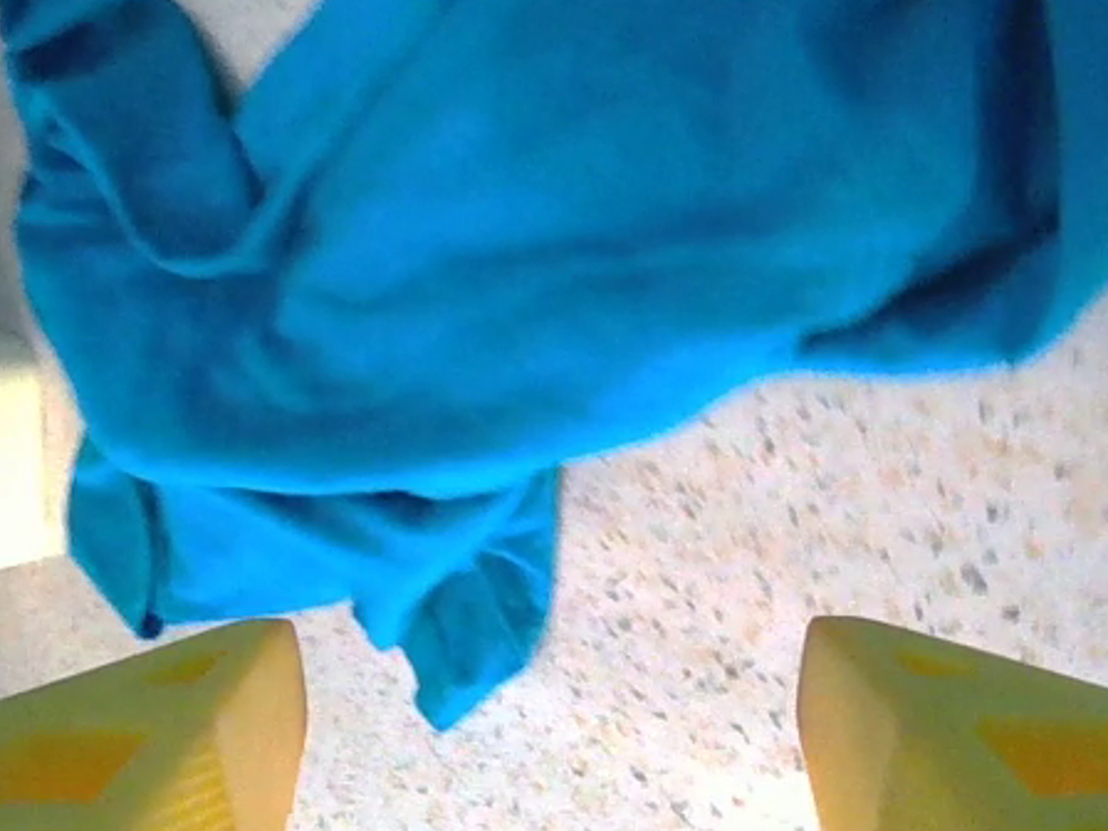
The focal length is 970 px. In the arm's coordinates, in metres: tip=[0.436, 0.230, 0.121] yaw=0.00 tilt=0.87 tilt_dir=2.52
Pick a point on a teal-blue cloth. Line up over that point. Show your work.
Teal-blue cloth: pixel (797, 38)
Where the gripper would land: (965, 504)
Gap right in the image ≈ -0.009 m
Gap up in the image ≈ 0.075 m
Image right, in the arm's axes = (cos(yaw), sin(yaw)) = (cos(0.00), sin(0.00)) = (1.000, 0.000)
Image up, in the arm's axes = (-sin(yaw), cos(yaw)) = (0.000, 1.000)
Move = gap right × image right + gap up × image up = -0.009 × (1.000, 0.000) + 0.075 × (0.000, 1.000) = (-0.009, 0.075) m
New position = tip + move = (0.436, 0.230) + (-0.009, 0.075) = (0.427, 0.305) m
Distance to move = √((-0.009)² + 0.075²) = 0.076 m
Lined up to begin with (within 0.02 m)? 0.076 ≥ 0.02, so no
